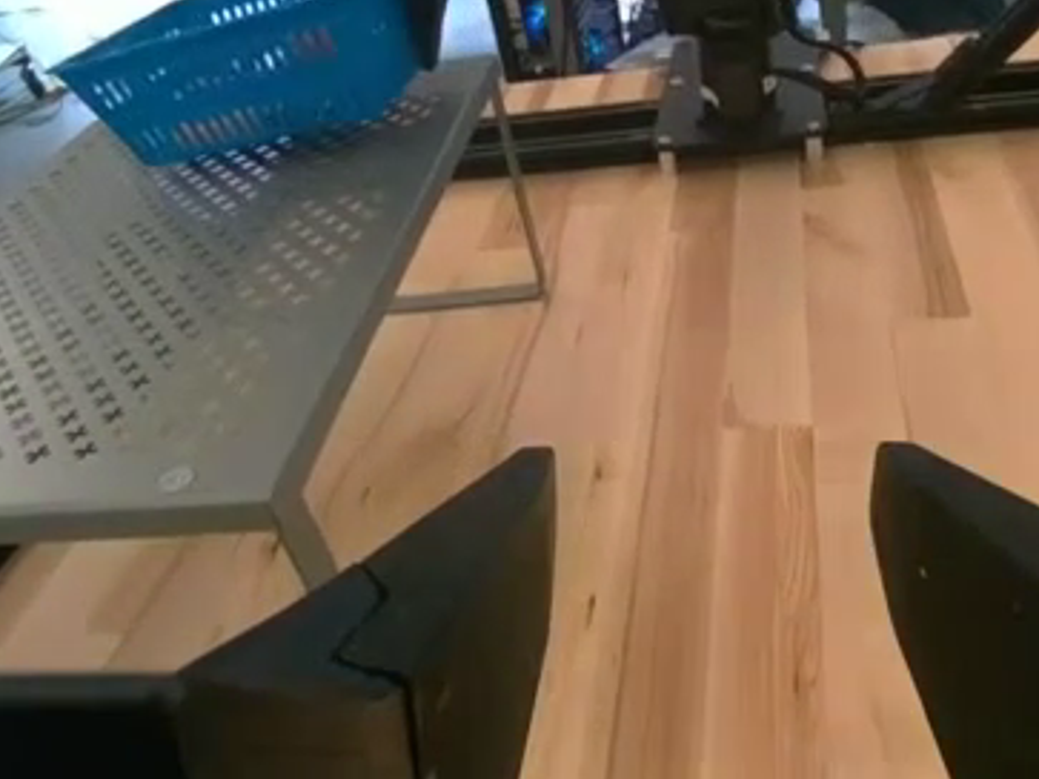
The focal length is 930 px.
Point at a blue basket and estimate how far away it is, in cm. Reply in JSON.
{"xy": [270, 58], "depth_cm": 39.5}
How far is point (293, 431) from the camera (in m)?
0.26
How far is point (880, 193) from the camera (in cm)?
62.0
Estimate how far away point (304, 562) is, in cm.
26.2
